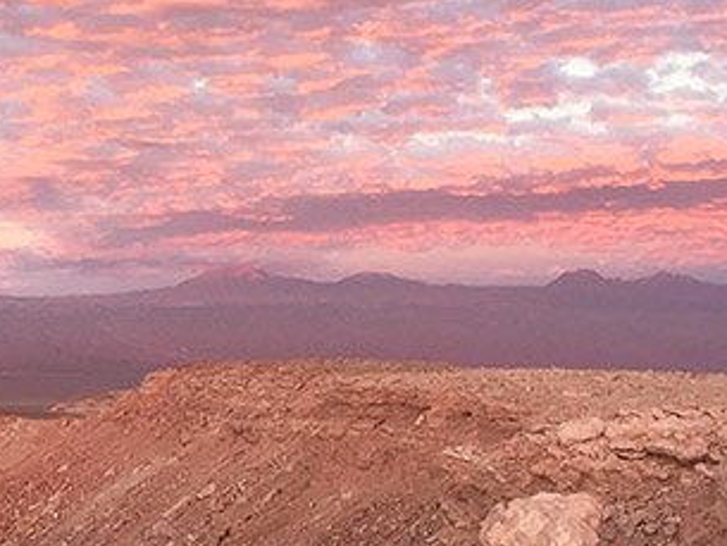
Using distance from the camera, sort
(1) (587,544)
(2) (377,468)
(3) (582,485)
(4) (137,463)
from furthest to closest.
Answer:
(4) (137,463)
(2) (377,468)
(3) (582,485)
(1) (587,544)

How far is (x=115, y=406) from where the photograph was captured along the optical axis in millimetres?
24947

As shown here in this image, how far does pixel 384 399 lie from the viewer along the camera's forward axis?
757 inches

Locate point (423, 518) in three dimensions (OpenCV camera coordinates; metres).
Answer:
(0.70, 3.14, 16.10)

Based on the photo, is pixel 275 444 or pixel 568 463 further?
pixel 275 444

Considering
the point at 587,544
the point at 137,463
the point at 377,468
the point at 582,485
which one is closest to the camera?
the point at 587,544

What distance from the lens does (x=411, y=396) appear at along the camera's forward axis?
1901cm

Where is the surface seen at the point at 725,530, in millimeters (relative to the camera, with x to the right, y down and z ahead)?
(3589, 2586, 13248)

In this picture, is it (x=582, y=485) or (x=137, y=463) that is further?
(x=137, y=463)

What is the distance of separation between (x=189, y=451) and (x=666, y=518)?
9617 millimetres

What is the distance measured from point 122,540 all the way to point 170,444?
3445mm

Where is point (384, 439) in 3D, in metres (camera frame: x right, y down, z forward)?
(0.26, 2.46, 18.39)

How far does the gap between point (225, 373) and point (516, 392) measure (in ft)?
21.3

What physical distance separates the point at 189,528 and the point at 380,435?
3163 millimetres

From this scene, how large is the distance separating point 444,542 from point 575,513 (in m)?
5.28

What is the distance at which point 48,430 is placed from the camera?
26.1m

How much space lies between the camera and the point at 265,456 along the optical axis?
64.3ft

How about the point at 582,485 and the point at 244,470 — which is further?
the point at 244,470

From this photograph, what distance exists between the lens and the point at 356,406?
19.5 metres

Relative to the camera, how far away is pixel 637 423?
1548cm

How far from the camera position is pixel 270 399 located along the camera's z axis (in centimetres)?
2125

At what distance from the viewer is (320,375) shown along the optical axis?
2204 cm

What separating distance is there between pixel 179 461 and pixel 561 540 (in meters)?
12.0
